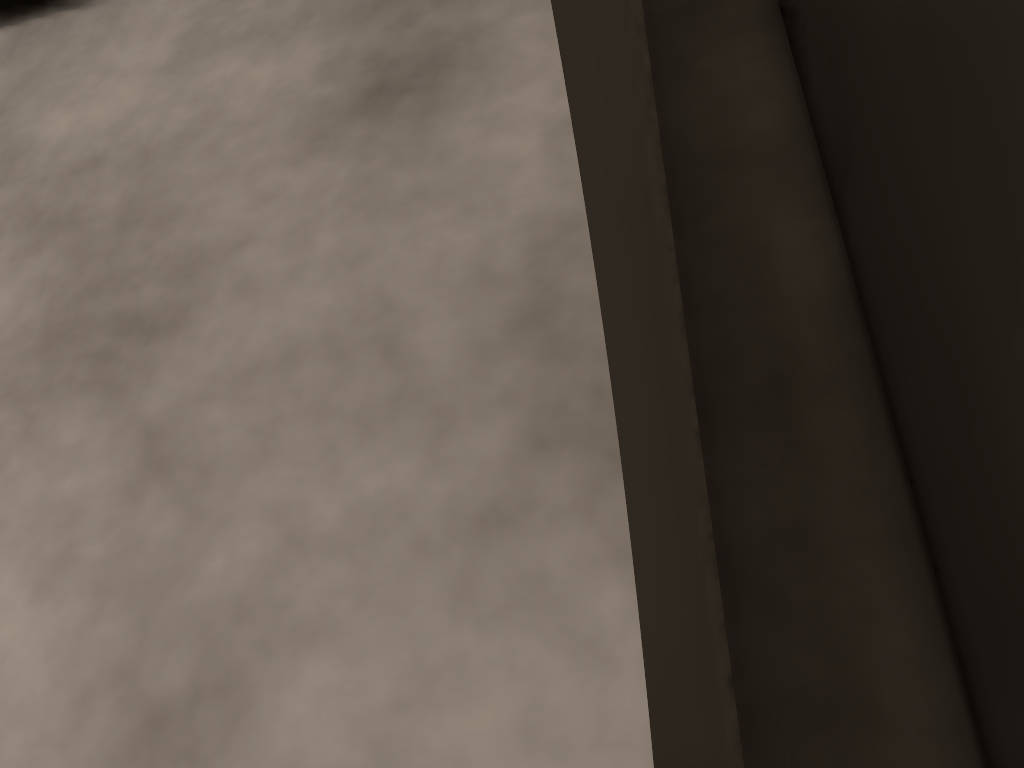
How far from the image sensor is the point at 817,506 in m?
0.507

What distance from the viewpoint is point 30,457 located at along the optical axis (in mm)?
698

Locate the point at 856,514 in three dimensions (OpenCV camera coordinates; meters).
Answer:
(0.209, 0.079, 0.499)

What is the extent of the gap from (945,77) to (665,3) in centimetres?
50.4

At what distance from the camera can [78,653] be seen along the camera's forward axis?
589 mm

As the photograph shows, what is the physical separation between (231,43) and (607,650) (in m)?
0.812

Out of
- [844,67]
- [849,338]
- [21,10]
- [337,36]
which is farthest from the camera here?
[21,10]

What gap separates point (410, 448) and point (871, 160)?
1.178 feet

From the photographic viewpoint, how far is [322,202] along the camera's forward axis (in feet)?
2.523

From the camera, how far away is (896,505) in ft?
1.626

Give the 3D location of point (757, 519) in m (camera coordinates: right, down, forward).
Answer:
(0.153, 0.084, 0.513)

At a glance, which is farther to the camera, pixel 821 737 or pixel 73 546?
pixel 73 546

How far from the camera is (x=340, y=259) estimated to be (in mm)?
724

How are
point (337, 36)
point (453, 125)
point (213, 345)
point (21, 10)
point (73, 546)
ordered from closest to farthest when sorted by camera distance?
point (73, 546)
point (213, 345)
point (453, 125)
point (337, 36)
point (21, 10)

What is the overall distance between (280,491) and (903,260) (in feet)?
1.463

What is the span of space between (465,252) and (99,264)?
38.3cm

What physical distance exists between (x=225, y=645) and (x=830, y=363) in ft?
1.486

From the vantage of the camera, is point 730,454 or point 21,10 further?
point 21,10

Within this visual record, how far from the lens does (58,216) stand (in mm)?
865

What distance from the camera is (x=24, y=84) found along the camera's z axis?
3.362 feet

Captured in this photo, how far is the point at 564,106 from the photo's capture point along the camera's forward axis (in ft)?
2.464

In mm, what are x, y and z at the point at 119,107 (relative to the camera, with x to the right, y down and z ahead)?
(-449, -316, 942)

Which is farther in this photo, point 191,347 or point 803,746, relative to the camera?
point 191,347
